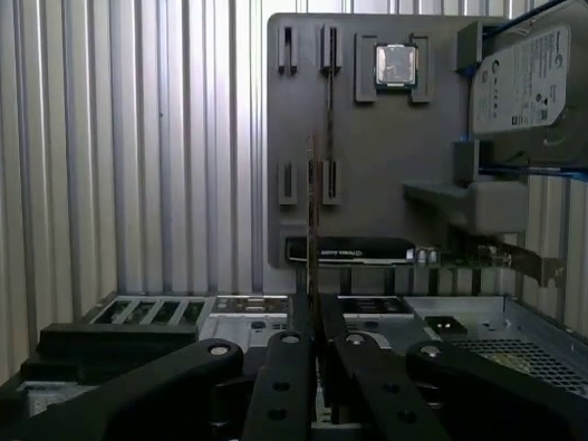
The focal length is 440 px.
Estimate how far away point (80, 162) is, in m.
0.374
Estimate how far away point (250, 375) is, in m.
0.111
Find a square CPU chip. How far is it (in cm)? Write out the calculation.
Location: (395, 60)
Endpoints: (396, 45), (396, 88)
Span in pixels = 88 - 45 = 43 px
Actual span ~ 3.5 cm
Depth = focal length * actual span / span in pixels = 440 * 3.5 / 43 = 35.8 cm
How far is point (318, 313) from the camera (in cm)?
15.0
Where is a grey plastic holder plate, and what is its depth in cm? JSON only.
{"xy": [395, 136], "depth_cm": 37.3}
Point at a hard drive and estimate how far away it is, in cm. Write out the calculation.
Location: (549, 102)
Endpoints: (550, 9), (550, 166)
Span in pixels = 166 - 9 = 157 px
Actual span ~ 9.7 cm
Depth = focal length * actual span / span in pixels = 440 * 9.7 / 157 = 27.2 cm
